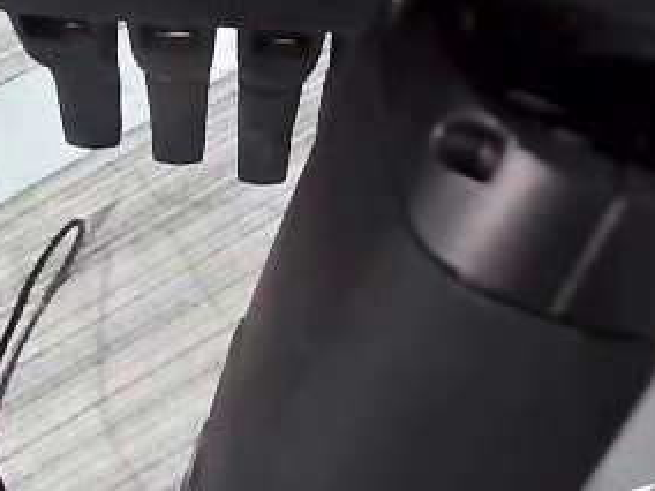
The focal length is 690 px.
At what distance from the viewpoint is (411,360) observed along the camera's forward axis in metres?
0.062

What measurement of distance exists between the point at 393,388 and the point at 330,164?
0.021 meters

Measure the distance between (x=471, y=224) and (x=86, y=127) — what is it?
144 mm

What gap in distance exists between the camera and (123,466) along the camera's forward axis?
66.0 cm

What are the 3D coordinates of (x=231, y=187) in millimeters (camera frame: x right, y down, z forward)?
(-90, -55, 654)

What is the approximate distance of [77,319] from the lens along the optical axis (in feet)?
2.132

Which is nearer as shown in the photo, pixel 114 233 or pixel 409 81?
pixel 409 81

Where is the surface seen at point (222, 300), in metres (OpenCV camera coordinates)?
(-0.099, 0.052, 0.659)

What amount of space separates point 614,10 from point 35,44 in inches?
4.05

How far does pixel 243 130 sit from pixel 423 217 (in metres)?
0.083

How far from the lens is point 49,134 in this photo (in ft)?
2.095

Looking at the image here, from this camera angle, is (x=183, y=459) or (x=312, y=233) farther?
(x=183, y=459)

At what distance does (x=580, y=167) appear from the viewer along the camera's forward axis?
51 mm

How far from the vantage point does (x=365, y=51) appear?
6.0 centimetres

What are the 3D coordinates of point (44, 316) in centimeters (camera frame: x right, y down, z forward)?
(-26.6, 6.7, 64.8)

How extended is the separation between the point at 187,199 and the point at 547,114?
0.619m

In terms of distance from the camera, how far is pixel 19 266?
643 mm

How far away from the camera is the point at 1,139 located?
636mm

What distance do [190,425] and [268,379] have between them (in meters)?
0.619

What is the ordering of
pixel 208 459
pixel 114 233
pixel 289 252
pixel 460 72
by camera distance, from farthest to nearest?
pixel 114 233
pixel 208 459
pixel 289 252
pixel 460 72

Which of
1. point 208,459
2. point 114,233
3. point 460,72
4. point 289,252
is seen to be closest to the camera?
point 460,72

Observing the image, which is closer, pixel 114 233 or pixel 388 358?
pixel 388 358

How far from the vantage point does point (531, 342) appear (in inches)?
2.28
